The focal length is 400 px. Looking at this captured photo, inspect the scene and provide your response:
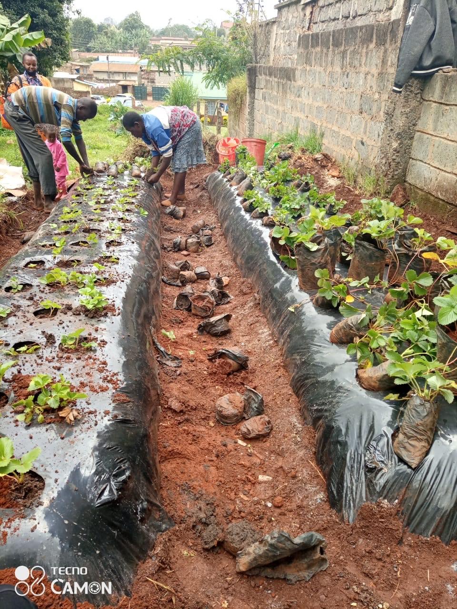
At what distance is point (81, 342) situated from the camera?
2488 millimetres

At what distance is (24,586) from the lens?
1.41 meters

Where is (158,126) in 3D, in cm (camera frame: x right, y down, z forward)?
(-103, -262, 596)

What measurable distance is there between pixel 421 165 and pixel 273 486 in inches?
167

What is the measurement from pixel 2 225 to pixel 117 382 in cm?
459

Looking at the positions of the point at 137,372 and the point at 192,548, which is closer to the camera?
the point at 192,548

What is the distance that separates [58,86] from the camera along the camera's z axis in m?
18.9

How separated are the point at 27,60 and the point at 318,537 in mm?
7956

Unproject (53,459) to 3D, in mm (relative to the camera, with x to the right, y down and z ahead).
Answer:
(-760, 672, 1754)

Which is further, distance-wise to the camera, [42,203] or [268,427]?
[42,203]

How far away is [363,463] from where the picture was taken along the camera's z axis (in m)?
1.98

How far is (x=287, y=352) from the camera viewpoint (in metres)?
3.07

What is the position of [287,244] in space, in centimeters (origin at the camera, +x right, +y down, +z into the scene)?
(55, -55, 376)

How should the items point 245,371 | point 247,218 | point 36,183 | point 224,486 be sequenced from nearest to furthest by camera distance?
point 224,486, point 245,371, point 247,218, point 36,183

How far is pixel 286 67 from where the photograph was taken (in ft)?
28.2

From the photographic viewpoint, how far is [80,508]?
1.62 meters

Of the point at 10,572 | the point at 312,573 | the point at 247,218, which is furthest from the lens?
the point at 247,218

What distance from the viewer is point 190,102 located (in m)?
12.6

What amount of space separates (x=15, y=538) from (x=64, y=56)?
20.2 meters

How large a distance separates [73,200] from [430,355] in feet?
15.5

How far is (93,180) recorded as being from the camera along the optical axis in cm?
634

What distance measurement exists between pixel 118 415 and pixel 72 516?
0.54m

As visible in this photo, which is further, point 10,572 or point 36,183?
point 36,183
